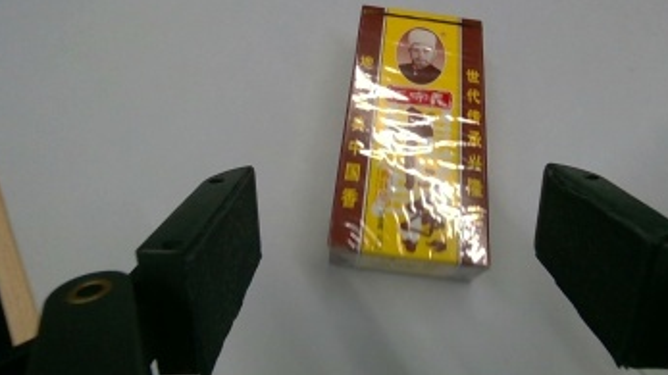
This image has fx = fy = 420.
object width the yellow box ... 2.3 inches.
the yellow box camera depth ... 6.6 inches.
